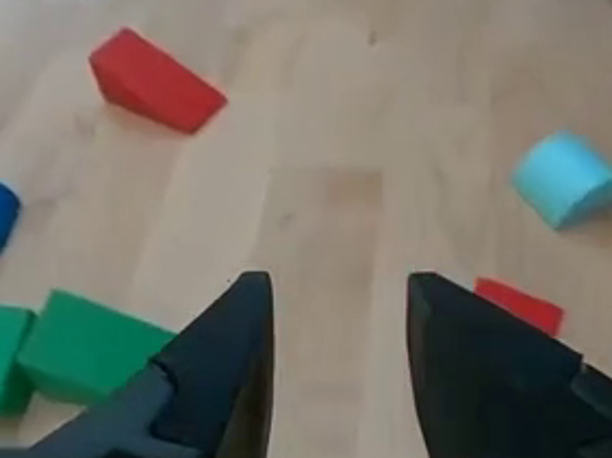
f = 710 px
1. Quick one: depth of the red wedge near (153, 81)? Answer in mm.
342mm.
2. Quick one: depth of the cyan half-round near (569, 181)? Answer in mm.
269mm.
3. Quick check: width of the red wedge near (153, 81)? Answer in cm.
3.3cm.
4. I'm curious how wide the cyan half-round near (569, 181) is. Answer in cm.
3.2cm.
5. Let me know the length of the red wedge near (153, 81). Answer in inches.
2.6in.
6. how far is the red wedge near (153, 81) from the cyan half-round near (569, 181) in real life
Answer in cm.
19.3cm.
